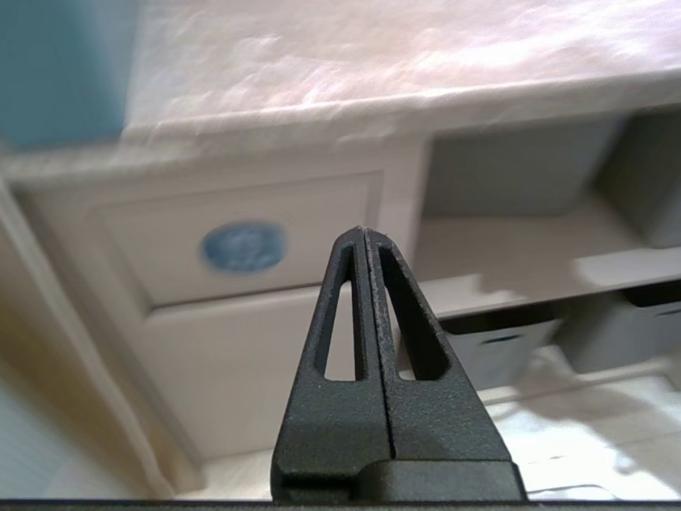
Query: Compared with pixel (445, 269), is pixel (355, 167) closer to the camera? Yes or no?
Result: yes
Query: Of the two, pixel (389, 182) and pixel (483, 353), which one is farther back? Reply in plain English.
Result: Of pixel (389, 182) and pixel (483, 353), the more remote from the camera is pixel (483, 353).
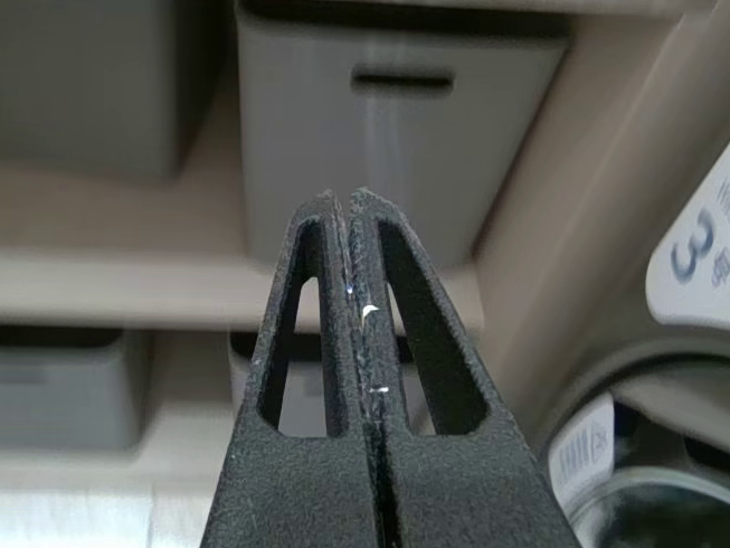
Query: Compared with the grey tubs at pixel (394, 124), is pixel (24, 190) closer to the camera? Yes or no?
Result: no
Query: Of the two, pixel (212, 103) and pixel (577, 170), which one is farther back? Reply in plain English.
Result: Of pixel (212, 103) and pixel (577, 170), the more remote from the camera is pixel (212, 103).
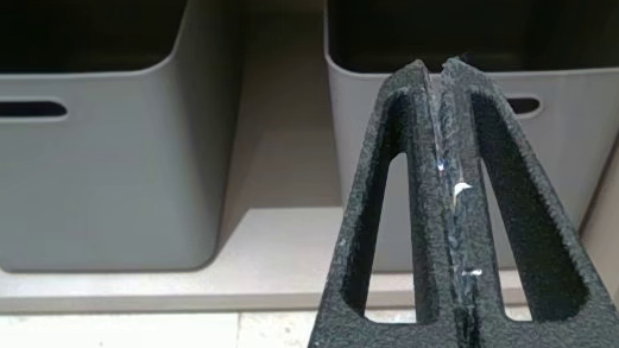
Query: Compared with pixel (348, 103), is pixel (114, 254) closer to the camera? Yes or no?
Result: no
Query: Of the two, pixel (89, 322) and pixel (178, 93), which one is farther back? Reply in plain English.
Result: Of pixel (89, 322) and pixel (178, 93), the more remote from the camera is pixel (89, 322).
